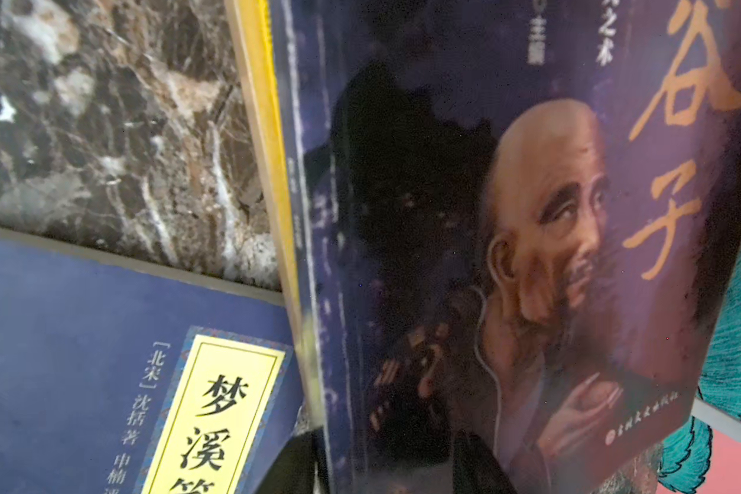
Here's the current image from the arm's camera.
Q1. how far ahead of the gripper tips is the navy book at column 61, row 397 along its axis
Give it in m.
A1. 0.020

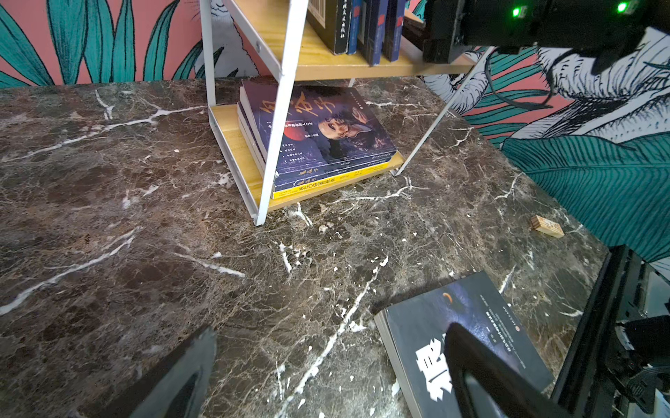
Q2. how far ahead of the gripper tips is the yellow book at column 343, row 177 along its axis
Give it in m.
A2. 0.278

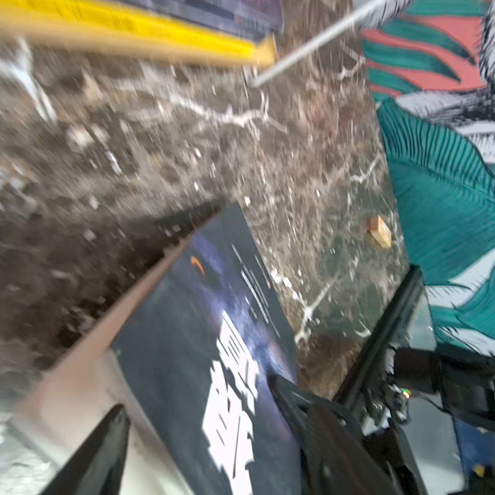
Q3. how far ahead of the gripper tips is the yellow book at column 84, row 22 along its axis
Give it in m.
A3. 0.133

